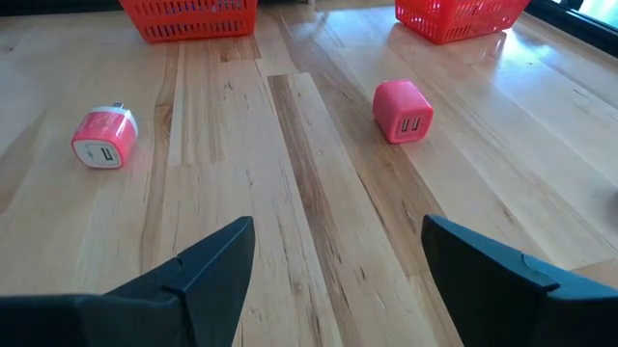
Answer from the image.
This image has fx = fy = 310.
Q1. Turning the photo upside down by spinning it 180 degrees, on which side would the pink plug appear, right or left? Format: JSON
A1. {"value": "right"}

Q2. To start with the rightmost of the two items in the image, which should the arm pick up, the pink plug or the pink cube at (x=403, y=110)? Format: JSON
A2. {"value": "the pink cube"}

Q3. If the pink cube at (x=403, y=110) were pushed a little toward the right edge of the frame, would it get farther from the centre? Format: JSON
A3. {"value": "yes"}

